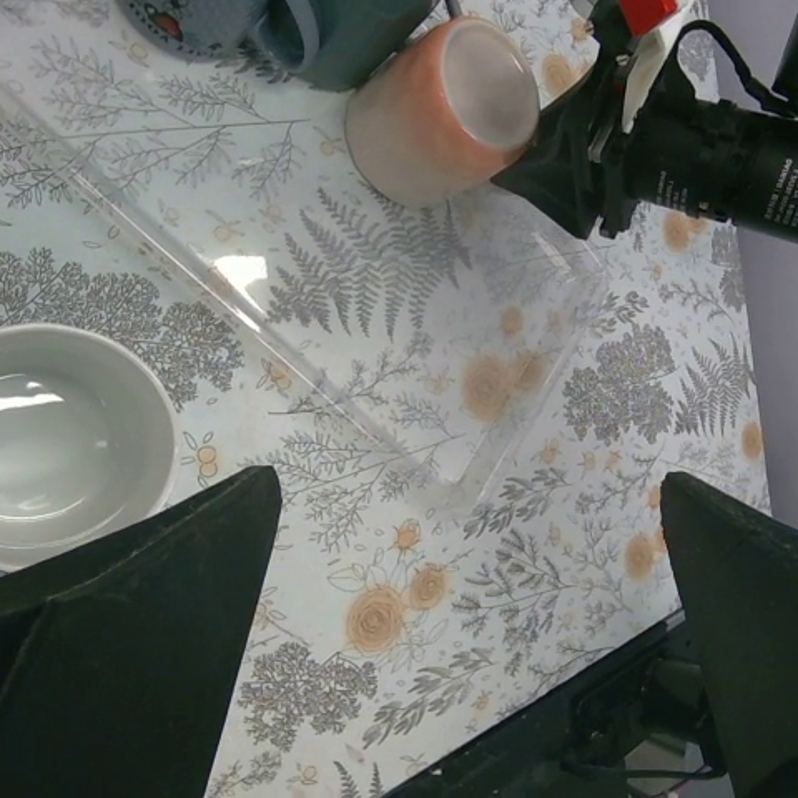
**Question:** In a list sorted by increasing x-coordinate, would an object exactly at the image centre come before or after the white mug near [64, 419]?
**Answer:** After.

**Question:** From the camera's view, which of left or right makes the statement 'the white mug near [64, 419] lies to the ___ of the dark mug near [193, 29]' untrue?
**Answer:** Right.

